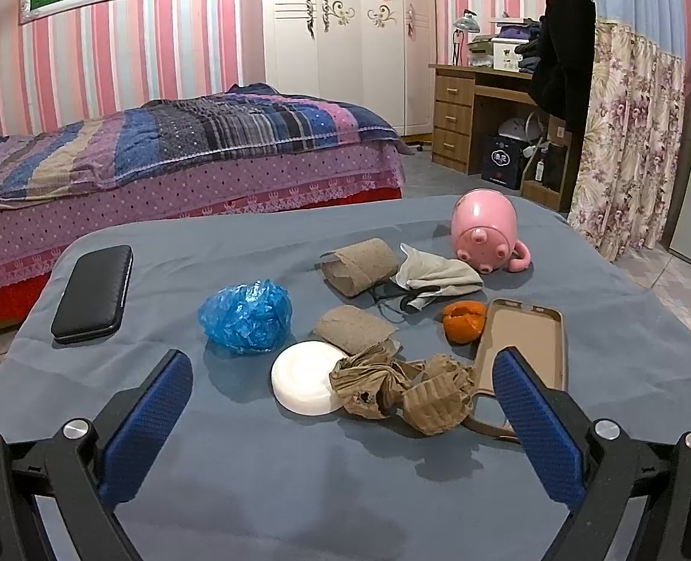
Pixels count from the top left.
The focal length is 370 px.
Determine whether pixel <171, 56> is located at a distance greater than 50 inches from the camera.
Answer:
yes
Determine whether pixel <299, 425> is located at a distance greater than 7 inches from the camera.
Answer:
yes
Determine whether pixel <120, 238> is located at a distance greater than 31 inches from the camera.
Answer:
no
Determine whether pixel <219, 153> is located at a distance greater than 20 inches from the camera.
Answer:
yes
Determine whether pixel <511, 264> is located at a distance greater than 40 inches from the camera.
Answer:
no
Determine whether pixel <284, 81> is located at a distance greater than 40 inches from the camera.
Answer:
yes
Distance of pixel <166, 421> from the lens in inches?
Answer:
approx. 3.6 inches
